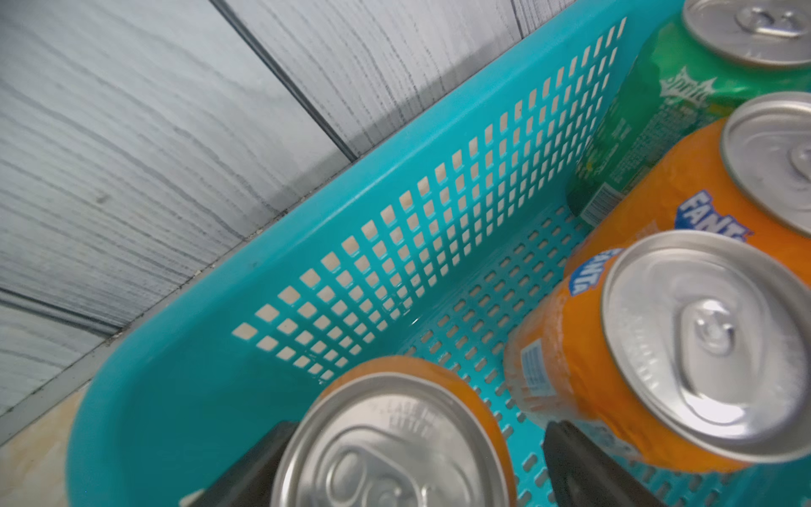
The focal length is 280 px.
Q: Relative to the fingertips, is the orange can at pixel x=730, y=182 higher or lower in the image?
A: higher
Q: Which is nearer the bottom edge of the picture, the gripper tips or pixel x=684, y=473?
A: pixel x=684, y=473
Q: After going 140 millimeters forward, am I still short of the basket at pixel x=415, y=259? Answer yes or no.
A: no
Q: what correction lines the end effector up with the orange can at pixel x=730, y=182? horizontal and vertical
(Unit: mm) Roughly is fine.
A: right: 100 / up: 71
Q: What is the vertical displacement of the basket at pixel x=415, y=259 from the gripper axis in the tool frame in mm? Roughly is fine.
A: up: 22
